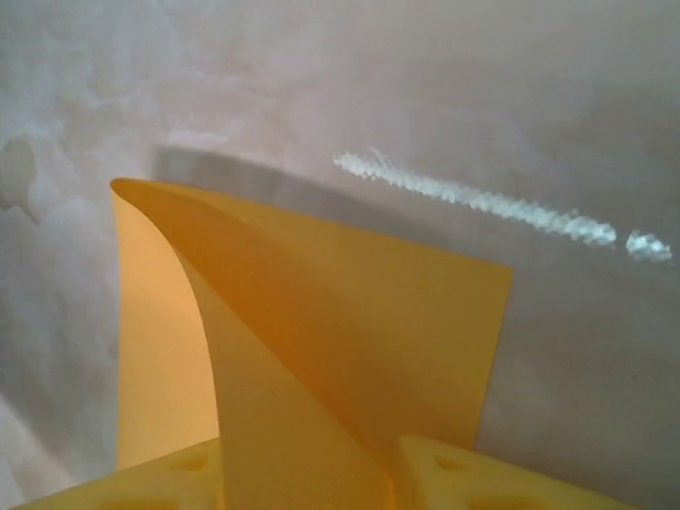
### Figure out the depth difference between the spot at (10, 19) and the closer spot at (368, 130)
3.0 inches.

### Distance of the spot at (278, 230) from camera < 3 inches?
No.

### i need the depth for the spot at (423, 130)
3.5 inches.

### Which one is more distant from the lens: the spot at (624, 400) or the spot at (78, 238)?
The spot at (78, 238).

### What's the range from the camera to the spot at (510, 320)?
3.2 inches.

